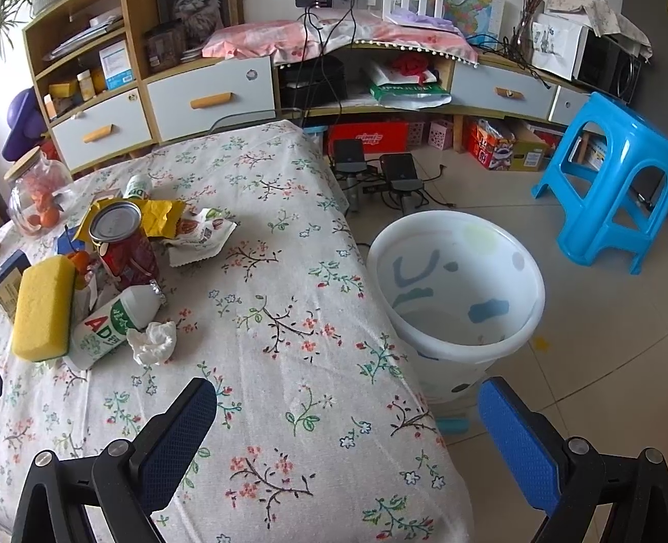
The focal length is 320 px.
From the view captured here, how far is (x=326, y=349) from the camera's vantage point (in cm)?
22.6

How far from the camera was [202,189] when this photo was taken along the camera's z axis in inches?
15.00

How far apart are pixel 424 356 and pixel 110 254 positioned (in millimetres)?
281

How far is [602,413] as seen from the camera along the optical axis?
1.411 ft

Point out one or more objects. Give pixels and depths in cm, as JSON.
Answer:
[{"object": "bin", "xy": [531, 284], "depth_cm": 28.7}]

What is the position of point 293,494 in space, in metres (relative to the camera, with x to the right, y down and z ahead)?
(-0.026, 0.133, 0.155)

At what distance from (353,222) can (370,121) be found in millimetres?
428

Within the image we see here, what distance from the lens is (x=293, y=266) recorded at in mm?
284

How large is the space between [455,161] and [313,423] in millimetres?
1088

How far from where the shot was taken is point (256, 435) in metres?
0.183

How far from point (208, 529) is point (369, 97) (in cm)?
105.2

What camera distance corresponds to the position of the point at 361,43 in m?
0.718

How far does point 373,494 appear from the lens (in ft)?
0.505

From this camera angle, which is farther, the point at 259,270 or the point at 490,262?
the point at 490,262

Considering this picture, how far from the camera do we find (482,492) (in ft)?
1.253

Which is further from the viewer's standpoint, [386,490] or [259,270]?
[259,270]

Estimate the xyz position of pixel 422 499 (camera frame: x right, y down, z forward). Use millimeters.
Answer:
(52, 138, 150)
